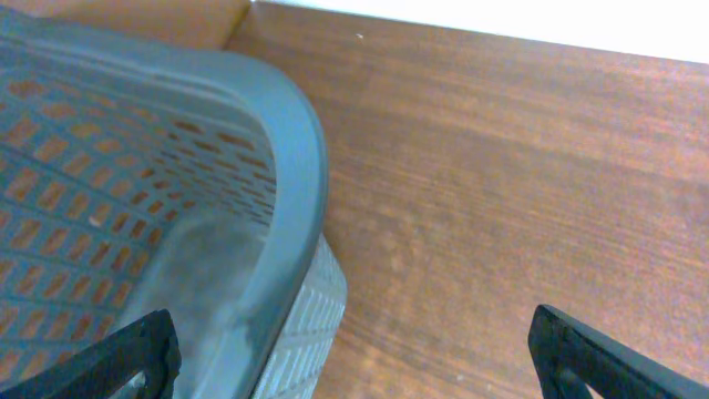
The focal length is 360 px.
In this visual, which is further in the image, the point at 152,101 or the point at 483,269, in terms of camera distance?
the point at 483,269

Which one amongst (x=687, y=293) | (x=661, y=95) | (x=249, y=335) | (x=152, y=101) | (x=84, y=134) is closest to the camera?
(x=249, y=335)

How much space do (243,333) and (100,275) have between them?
0.33 metres

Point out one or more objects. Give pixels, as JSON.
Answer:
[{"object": "grey mesh basket", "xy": [277, 166]}]

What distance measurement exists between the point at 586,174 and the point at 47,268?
1.720 feet

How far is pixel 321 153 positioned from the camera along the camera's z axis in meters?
0.14

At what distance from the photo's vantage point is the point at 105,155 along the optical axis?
313 mm

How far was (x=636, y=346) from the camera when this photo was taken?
320 mm

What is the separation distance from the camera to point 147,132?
0.25 meters

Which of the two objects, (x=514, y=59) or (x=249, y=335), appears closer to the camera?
(x=249, y=335)

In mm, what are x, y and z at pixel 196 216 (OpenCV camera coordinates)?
(-192, 19, 431)

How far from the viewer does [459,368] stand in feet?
1.12

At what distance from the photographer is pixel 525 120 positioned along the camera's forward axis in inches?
16.48

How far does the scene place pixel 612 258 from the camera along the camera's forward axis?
349mm

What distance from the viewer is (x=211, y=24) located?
52.9 centimetres

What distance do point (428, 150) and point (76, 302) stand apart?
395 millimetres

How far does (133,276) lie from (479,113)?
44.1cm

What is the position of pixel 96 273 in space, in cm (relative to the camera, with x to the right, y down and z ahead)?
(-25.5, 7.2, 35.1)
